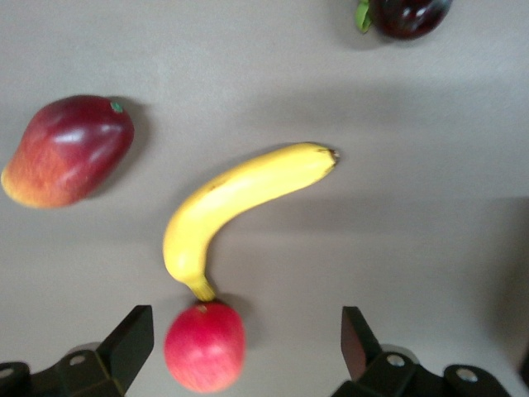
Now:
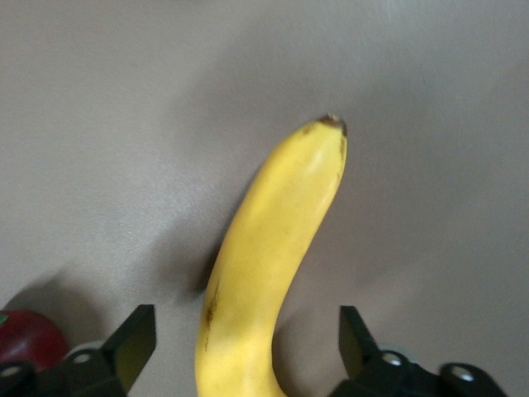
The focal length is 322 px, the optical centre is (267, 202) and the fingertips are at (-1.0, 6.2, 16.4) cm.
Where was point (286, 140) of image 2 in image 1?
[307, 145]
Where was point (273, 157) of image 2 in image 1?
[295, 147]
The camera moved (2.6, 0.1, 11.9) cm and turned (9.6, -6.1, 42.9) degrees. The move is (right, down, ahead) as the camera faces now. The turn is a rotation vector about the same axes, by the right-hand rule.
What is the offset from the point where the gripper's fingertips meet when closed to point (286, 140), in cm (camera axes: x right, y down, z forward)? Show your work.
Same point in image 1: (307, 145)
Lens distortion: small
Corrected for the turn = (307, 145) rotated by (-9.6, 6.1, -42.9) degrees = (308, 170)
Parallax in y = 170 - 140 = 30 px
Pixels from centre = 170 - 202 = -32 px
Depth = (focal length · move down - pixels from centre · move ahead) / parallax = (322 · 0.1 - (-32) · 11.9) / 30 = (32.2 - (-380.8)) / 30 = 413 / 30 = 13.8 cm
Right of the camera = (x - centre x) · depth / focal length = (286 - 267) · 13.8 / 322 = 0.8 cm
Down from the camera = (y - centre y) · depth / focal length = (140 - 202) · 13.8 / 322 = -2.7 cm
Offset = (right, down, depth) - fingertips = (0.8, -2.7, 13.8) - (-1.0, 6.2, 16.4) = (1.8, -8.9, -2.6) cm
Between the fingers? no
